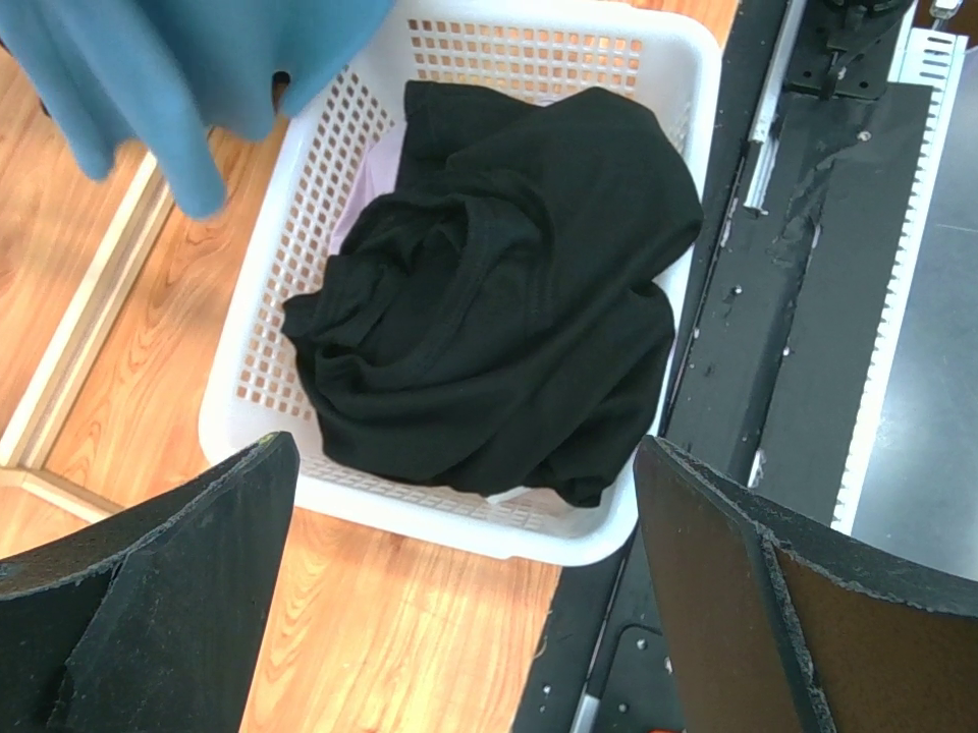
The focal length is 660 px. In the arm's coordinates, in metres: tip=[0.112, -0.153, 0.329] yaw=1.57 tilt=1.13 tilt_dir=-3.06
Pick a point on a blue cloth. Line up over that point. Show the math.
Blue cloth: pixel (149, 69)
Where the gripper would land: (539, 511)
Offset right in the picture ≈ -0.123 m
Offset up in the picture ≈ 0.145 m
Picture right, in the arm's axes = (cos(yaw), sin(yaw)) = (cos(1.57), sin(1.57)) = (0.001, 1.000)
Picture up, in the arm's axes = (-sin(yaw), cos(yaw)) = (-1.000, 0.001)
Move = offset right × picture right + offset up × picture up = -0.123 × (0.001, 1.000) + 0.145 × (-1.000, 0.001) = (-0.145, -0.123) m
Target = tip + move = (0.112, -0.153) + (-0.145, -0.123) = (-0.033, -0.276) m
Distance to move = √((-0.145)² + (-0.123)²) = 0.190 m
Lined up before the move (within 0.02 m)? 0.190 ≥ 0.02, so no
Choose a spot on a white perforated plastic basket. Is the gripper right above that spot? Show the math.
White perforated plastic basket: pixel (543, 49)
Where the gripper would land: (539, 511)
Offset right in the picture ≈ 0.009 m
Offset up in the picture ≈ 0.314 m
Picture right, in the arm's axes = (cos(yaw), sin(yaw)) = (cos(1.57), sin(1.57)) = (0.001, 1.000)
Picture up, in the arm's axes = (-sin(yaw), cos(yaw)) = (-1.000, 0.001)
Move = offset right × picture right + offset up × picture up = 0.009 × (0.001, 1.000) + 0.314 × (-1.000, 0.001) = (-0.314, 0.009) m
Target = tip + move = (0.112, -0.153) + (-0.314, 0.009) = (-0.202, -0.144) m
Distance to move = √((-0.314)² + 0.009²) = 0.314 m
Lined up (within 0.02 m)? 0.314 ≥ 0.02, so no
